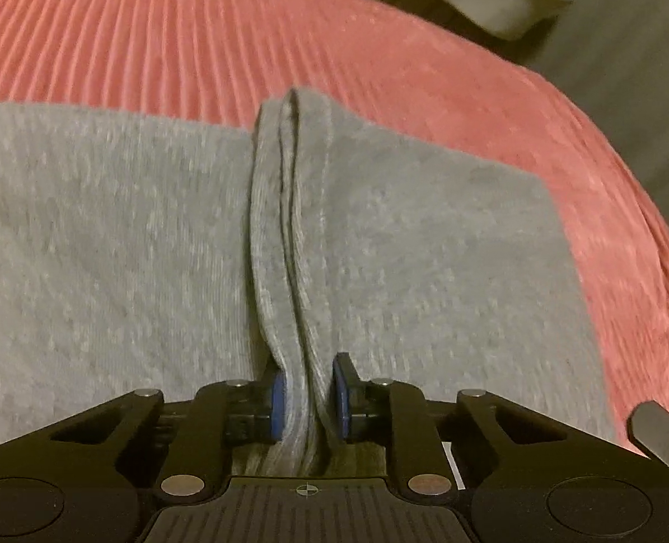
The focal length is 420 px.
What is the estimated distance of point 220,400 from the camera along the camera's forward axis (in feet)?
0.31

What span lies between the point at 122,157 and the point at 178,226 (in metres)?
0.04

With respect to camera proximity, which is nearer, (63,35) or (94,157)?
(94,157)

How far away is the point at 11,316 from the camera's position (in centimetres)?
13.0

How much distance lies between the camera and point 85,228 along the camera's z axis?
0.512 ft

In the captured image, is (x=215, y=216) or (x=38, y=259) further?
(x=215, y=216)

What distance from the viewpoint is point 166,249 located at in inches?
6.75

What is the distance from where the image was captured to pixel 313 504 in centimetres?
6.0

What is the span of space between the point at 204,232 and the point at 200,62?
145 mm

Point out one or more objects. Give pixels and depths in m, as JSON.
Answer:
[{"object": "grey pants", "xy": [80, 240], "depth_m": 0.155}, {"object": "red ribbed bedspread", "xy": [136, 22], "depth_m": 0.247}]

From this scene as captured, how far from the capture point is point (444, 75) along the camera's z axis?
0.41m

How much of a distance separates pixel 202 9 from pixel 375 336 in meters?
0.30

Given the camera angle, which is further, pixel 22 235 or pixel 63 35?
pixel 63 35

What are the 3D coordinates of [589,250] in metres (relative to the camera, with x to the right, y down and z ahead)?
(0.244, -0.019, 0.351)

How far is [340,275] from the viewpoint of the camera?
17.8 cm

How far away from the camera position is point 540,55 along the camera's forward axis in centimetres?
142.0

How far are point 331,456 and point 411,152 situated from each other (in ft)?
0.54

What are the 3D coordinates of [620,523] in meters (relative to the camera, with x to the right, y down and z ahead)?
(0.046, 0.040, 0.047)
